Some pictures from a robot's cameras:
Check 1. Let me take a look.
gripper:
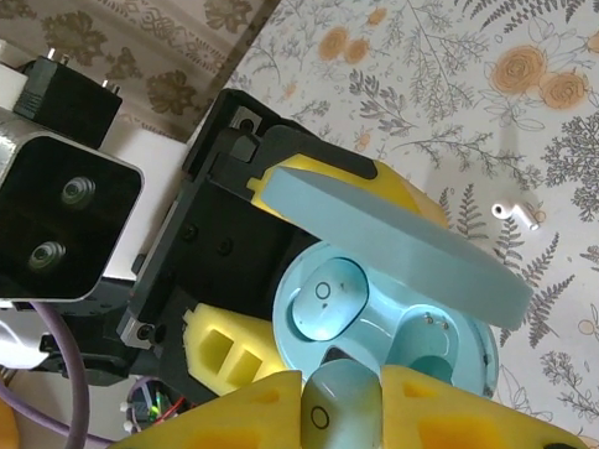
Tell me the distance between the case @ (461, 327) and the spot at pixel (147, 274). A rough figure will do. 0.10 metres
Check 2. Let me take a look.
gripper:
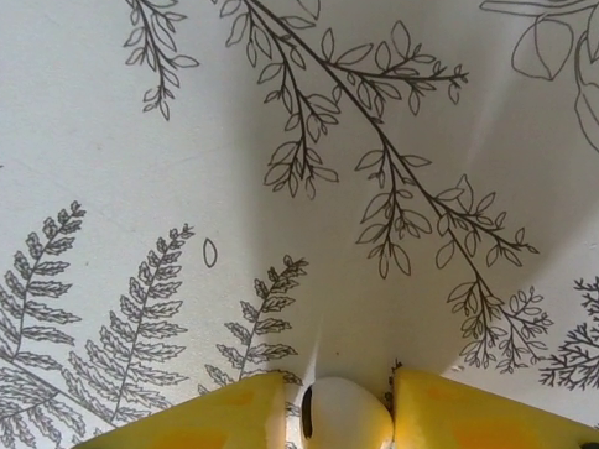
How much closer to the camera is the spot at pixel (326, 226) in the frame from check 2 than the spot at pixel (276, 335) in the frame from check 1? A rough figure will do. 0.05 metres
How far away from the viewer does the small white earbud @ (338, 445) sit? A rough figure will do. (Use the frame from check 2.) 0.09 metres
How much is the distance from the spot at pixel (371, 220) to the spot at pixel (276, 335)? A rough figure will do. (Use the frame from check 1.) 0.05 metres
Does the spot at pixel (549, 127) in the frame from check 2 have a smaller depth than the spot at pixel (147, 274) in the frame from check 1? Yes
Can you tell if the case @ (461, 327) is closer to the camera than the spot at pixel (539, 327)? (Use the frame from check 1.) Yes
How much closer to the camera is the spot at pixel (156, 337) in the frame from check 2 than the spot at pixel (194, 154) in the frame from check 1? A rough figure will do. 0.07 metres
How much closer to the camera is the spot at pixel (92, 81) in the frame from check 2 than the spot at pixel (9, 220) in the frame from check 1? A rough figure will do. 0.04 metres
